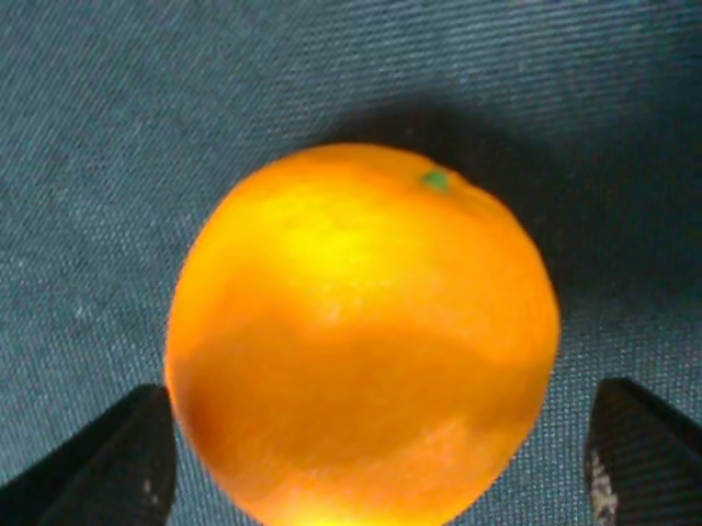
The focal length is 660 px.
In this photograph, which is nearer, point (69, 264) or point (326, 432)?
point (326, 432)

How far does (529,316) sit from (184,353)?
0.065 metres

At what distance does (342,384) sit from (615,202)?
0.094 m

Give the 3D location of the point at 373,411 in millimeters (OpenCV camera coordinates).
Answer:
(3, 25, 114)

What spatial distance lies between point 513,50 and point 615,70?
25mm

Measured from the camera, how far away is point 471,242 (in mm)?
119

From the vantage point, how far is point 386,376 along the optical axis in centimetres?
11.4

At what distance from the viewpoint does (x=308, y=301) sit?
0.376ft

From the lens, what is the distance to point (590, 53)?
6.12 inches

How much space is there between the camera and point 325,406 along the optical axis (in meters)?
0.114

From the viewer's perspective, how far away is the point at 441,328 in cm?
11.4

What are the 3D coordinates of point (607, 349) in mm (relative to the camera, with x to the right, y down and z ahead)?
(68, 22, 183)

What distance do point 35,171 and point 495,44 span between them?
0.118 meters

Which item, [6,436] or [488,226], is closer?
[488,226]

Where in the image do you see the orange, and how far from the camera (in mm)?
[362,341], 113 mm

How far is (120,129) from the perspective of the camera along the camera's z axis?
0.546ft

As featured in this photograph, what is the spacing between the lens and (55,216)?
0.575 feet

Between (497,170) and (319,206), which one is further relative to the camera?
(497,170)
